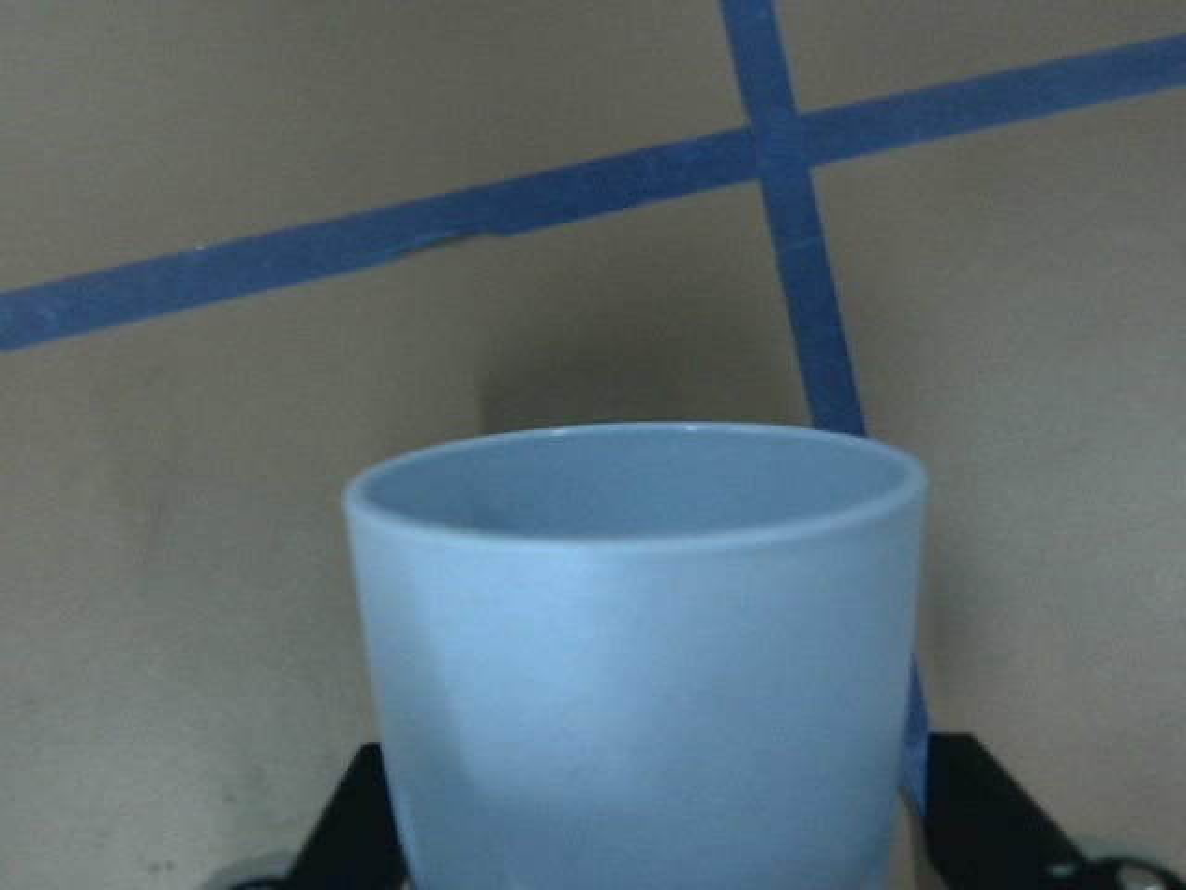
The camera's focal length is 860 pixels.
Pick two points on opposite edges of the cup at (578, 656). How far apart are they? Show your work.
Real size ≈ 10.9 cm
Edges: (367, 656), (914, 656)
Size in the image = 914 - 367 = 547 px
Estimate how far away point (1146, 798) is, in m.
0.178
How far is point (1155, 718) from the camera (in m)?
0.177
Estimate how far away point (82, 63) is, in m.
0.147
